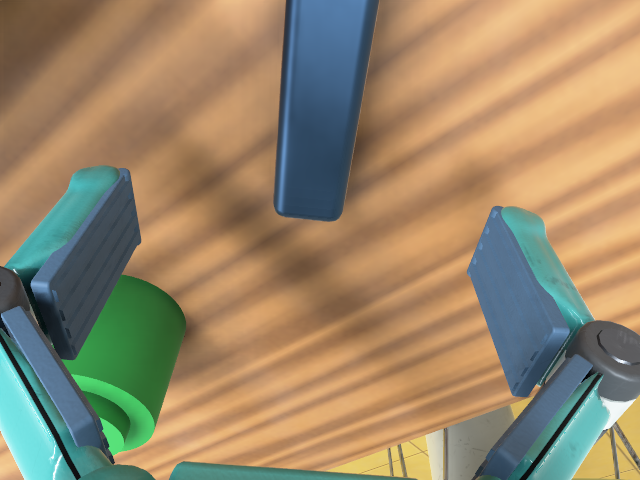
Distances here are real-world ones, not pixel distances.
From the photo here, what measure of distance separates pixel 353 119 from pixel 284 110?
0.071 ft

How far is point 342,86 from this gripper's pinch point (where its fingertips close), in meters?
0.042

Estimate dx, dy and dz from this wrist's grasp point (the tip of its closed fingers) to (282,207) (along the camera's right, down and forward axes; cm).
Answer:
(-1.1, -0.6, 3.6)

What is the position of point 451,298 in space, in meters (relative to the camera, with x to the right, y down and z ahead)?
(0.062, 0.028, 0.229)

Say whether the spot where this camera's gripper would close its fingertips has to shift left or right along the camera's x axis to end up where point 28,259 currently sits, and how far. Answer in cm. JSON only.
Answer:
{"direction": "left", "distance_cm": 5.5}

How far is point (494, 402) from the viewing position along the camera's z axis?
11.09 inches

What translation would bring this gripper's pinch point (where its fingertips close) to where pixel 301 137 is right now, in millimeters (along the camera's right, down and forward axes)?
(-3, -27, 18)

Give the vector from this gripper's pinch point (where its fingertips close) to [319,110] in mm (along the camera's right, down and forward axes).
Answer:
(3, -35, 12)

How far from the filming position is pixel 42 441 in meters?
0.074

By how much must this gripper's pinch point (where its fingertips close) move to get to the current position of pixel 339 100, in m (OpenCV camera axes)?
(0.009, -0.037, 0.010)

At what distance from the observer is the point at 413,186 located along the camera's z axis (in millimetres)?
190

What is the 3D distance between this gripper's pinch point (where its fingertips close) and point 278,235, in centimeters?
7.3

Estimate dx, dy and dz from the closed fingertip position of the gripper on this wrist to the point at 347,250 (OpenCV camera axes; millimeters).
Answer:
(15, 10, 76)

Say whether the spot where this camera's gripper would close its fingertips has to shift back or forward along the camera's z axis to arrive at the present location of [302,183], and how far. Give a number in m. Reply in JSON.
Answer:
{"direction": "forward", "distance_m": 0.029}

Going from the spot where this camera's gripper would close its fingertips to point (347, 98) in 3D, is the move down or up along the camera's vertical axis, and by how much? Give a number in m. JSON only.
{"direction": "up", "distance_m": 0.037}

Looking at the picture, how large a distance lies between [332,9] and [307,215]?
69 mm

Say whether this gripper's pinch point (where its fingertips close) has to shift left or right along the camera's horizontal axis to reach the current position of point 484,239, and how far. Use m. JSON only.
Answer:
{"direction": "right", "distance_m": 0.048}

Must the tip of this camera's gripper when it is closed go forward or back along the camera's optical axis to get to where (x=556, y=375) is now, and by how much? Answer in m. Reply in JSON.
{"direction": "back", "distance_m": 0.046}

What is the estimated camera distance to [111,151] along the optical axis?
18.4cm
